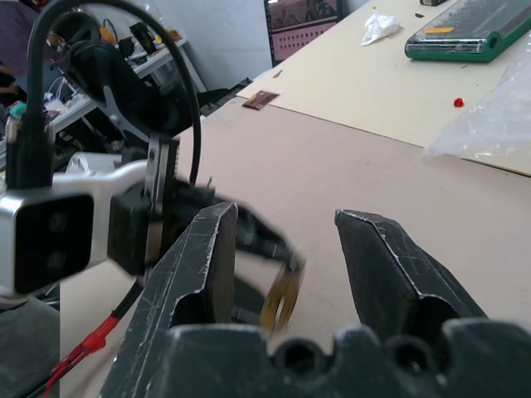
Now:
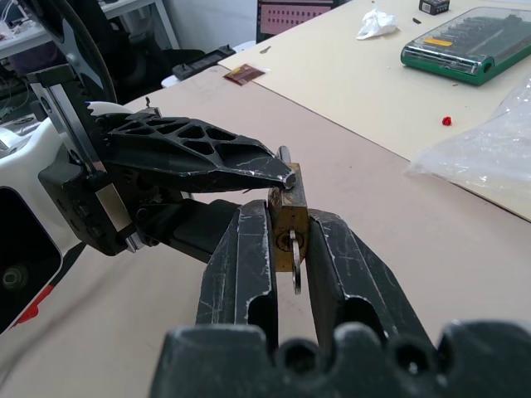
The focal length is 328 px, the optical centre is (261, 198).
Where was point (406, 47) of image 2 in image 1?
[408, 42]
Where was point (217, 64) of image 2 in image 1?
[236, 95]
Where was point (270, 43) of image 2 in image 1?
[281, 67]
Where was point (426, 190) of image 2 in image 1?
[441, 171]
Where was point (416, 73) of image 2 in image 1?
[424, 64]
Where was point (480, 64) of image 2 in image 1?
[485, 40]
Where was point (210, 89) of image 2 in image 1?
[231, 119]
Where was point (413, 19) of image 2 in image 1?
[415, 14]
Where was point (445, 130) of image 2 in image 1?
[456, 111]
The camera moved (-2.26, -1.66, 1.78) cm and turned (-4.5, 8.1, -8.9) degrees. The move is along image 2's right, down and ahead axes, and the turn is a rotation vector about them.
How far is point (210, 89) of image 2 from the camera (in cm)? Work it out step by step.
Same point in image 1: (231, 119)
Lens distortion: small
With the camera's turn undone = (231, 119) rotated by (4.5, -8.1, 8.9) degrees = (198, 82)
Shift in x = 198 - 210 = -12 px
Pixels from centre = 198 - 261 = -63 px
Depth = (focal length · move right - pixels from centre · move ahead) / shift = (328 · (-2.26) - (-63) · 1.78) / (-12) = (-741.28 - (-112.14)) / (-12) = -629.14 / (-12) = 52.4 cm
